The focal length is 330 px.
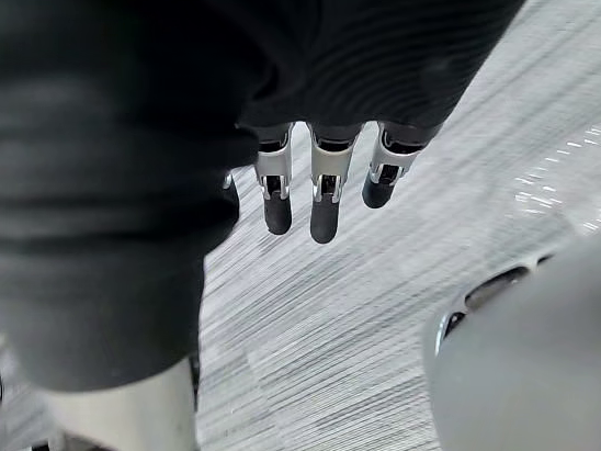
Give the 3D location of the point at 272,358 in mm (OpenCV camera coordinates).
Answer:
(-60, 284, 690)

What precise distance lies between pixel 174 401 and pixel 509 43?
2.065 ft

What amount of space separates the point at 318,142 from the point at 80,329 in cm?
10.1

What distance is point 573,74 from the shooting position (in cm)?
46.1

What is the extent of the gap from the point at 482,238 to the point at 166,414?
53.1 centimetres

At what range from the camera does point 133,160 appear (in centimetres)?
4.5

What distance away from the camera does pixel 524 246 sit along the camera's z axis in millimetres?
470

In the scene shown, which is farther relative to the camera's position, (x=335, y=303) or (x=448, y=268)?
(x=335, y=303)

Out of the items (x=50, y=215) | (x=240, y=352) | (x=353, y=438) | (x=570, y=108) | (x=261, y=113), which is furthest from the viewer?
(x=240, y=352)

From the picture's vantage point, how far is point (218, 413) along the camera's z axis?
754 mm

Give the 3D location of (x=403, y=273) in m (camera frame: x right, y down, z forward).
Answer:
(0.175, 0.083, 0.559)

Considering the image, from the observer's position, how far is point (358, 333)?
0.596 metres

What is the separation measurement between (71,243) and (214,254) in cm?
77.9

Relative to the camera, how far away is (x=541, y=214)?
18.28 inches

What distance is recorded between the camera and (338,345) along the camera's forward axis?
0.615 meters

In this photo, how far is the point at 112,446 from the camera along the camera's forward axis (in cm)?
5.7

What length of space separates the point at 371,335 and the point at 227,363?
1.199 feet

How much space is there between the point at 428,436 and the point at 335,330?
22.7cm

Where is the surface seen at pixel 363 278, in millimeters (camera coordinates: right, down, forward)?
(115, 97, 598)

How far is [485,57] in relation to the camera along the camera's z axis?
73 mm

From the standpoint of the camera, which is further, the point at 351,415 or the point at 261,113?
the point at 351,415

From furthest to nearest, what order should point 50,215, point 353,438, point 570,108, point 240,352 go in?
point 240,352 > point 353,438 > point 570,108 > point 50,215
